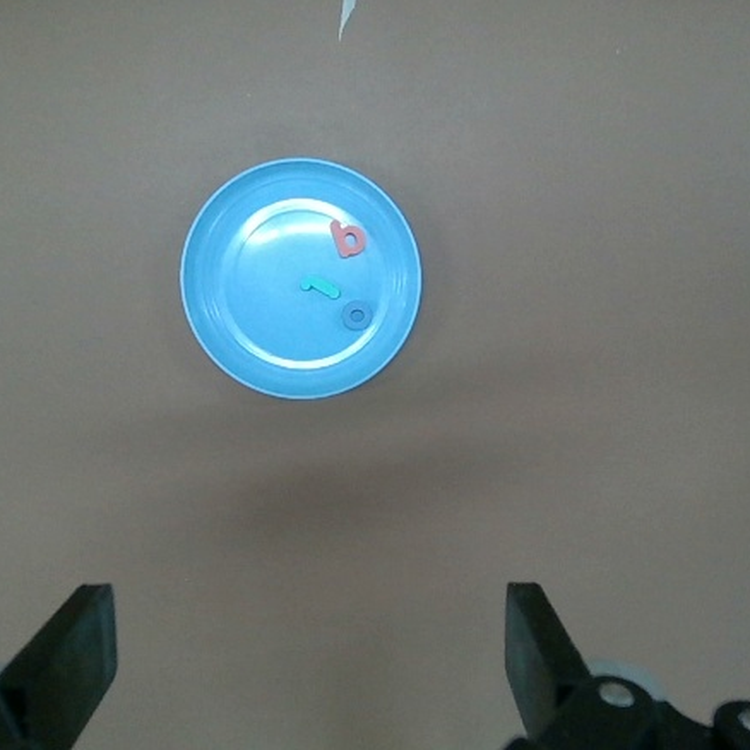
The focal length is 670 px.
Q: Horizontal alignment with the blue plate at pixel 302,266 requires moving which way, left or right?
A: For the blue plate at pixel 302,266, it's left.
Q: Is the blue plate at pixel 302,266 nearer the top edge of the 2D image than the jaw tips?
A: Yes.
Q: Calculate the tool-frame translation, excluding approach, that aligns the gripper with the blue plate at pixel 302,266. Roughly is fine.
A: Move 0.03 m to the left and 0.09 m up.
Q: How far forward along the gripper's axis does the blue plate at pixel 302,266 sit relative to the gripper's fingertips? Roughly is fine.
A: The blue plate at pixel 302,266: 0.41 m.
